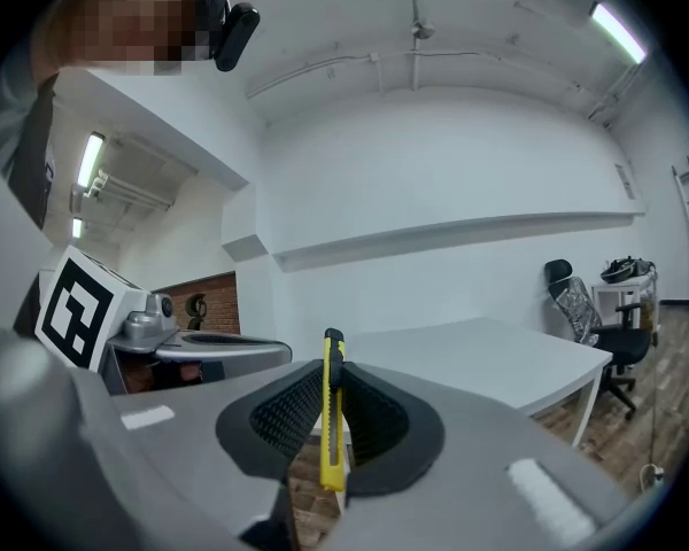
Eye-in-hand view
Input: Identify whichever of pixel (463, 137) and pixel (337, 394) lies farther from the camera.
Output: pixel (463, 137)
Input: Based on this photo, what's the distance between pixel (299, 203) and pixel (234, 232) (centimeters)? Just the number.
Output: 58.7
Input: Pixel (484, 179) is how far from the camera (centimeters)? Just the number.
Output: 103.5
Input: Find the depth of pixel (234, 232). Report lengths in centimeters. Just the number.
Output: 126.0
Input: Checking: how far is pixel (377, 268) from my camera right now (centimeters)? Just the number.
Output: 132.2
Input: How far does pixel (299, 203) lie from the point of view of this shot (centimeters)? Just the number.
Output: 134.8
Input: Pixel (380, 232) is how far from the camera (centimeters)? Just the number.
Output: 119.0
